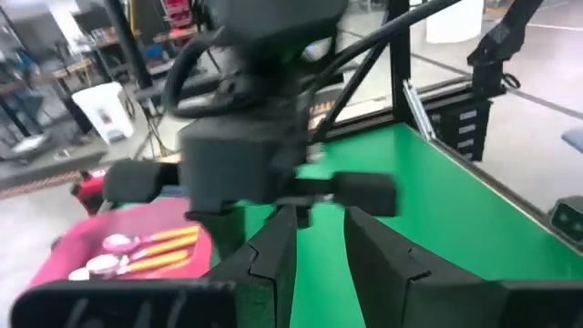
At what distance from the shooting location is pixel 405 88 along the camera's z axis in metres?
0.69

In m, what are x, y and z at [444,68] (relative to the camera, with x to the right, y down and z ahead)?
(1.709, -1.110, 3.319)

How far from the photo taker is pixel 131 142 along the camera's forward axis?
336.7cm

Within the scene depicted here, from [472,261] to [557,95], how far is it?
284.3 centimetres

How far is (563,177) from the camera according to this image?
1.64 m

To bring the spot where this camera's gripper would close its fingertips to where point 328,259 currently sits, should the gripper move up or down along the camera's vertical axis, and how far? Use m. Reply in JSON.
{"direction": "down", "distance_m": 0.116}

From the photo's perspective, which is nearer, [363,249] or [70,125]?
[363,249]

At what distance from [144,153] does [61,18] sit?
269.4 cm

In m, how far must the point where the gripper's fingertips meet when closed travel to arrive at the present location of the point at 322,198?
0.09

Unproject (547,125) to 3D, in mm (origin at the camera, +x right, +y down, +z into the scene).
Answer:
(1808, -296, 2086)

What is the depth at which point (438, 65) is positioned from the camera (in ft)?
11.29

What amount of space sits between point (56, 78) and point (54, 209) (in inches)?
94.40

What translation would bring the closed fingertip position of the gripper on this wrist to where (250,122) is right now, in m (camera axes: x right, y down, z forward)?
(-0.030, -0.039, 0.027)

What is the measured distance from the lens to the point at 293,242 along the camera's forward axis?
87mm

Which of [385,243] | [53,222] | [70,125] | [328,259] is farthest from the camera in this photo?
[70,125]

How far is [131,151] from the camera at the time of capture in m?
3.17

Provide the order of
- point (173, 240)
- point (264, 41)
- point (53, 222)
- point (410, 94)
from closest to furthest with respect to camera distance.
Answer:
point (264, 41) < point (173, 240) < point (410, 94) < point (53, 222)

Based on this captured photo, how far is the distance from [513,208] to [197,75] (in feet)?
3.18

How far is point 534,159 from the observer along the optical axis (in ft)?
5.95

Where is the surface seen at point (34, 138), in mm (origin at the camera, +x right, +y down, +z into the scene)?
(-3438, -379, 3859)

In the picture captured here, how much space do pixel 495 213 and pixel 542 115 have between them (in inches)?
95.08

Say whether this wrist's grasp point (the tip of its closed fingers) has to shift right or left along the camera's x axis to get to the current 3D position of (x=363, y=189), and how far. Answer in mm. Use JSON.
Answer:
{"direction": "right", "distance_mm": 32}

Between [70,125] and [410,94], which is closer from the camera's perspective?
[410,94]

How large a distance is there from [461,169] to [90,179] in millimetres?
2112

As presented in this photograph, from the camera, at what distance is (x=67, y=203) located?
2.54 m

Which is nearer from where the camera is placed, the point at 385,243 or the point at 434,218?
the point at 385,243

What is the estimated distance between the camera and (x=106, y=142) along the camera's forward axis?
3.52m
